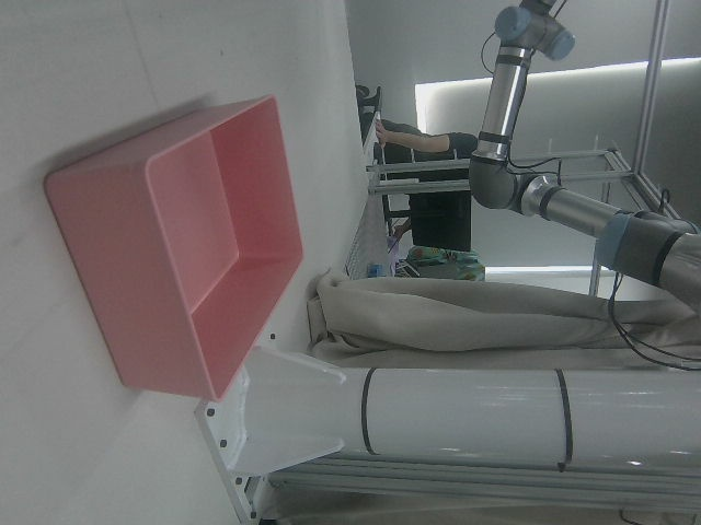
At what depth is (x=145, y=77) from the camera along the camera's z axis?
549mm

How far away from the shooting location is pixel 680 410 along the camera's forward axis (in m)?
0.62

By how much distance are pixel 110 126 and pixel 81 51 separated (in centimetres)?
6.9

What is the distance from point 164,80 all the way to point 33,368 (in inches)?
13.88

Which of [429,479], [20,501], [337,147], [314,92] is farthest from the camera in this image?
[337,147]

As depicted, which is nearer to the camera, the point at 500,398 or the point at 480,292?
the point at 500,398

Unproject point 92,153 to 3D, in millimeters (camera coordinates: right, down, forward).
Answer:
(-240, -98, 465)

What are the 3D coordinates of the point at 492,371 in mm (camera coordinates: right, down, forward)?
(199, 159, 722)

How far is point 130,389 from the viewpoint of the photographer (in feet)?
1.68

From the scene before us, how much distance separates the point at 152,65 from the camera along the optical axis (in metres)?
0.56

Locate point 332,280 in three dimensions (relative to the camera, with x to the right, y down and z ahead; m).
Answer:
(-0.048, 0.048, 1.186)

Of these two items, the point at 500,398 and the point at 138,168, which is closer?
the point at 138,168

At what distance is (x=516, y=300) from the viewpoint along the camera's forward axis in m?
1.11

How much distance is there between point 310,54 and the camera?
1.19 meters

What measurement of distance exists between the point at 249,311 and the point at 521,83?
3.131 ft

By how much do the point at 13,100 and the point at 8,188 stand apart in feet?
0.23

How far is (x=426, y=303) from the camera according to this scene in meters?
1.09

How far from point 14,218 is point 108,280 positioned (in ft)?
0.28

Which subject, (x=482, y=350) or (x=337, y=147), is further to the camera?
(x=337, y=147)

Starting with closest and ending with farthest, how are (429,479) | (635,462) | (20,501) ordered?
1. (20,501)
2. (635,462)
3. (429,479)

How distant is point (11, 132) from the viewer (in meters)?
0.38

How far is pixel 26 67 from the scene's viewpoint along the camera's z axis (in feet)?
1.30

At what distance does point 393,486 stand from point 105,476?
0.49 m
